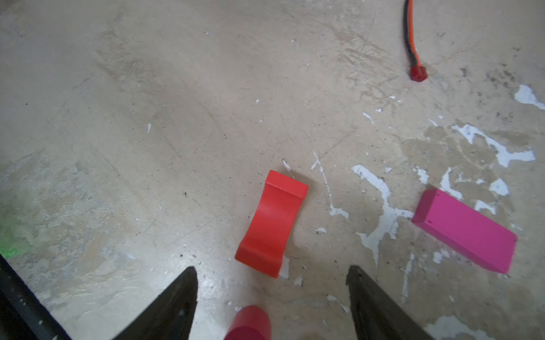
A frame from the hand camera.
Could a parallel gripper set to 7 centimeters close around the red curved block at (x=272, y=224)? Yes.
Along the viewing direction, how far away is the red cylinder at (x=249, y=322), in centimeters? Roughly 12 centimeters.
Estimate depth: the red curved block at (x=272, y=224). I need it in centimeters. Roughly 14 centimeters.
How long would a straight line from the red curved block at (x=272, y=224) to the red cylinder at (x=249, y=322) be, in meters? Roughly 0.06 meters.
